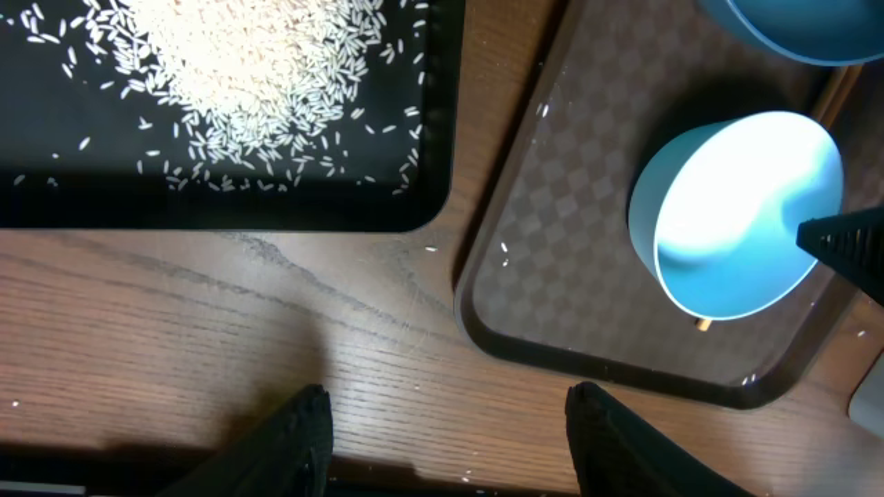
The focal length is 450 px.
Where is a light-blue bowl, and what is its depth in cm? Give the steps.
Position in the image: (743, 178)
Endpoints: (632, 244), (841, 192)
Size in pixels = sqrt((841 - 632)**2 + (244 - 192)**2) = 215 px
Real size ~ 12.0 cm
Distance from the camera = focal length * real size / size in pixels = 450 * 12.0 / 215 = 25.1 cm
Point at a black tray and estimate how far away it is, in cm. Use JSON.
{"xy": [60, 111], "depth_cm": 20.4}
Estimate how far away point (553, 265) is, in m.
0.283
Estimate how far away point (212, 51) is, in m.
0.207
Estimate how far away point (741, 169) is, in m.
0.273
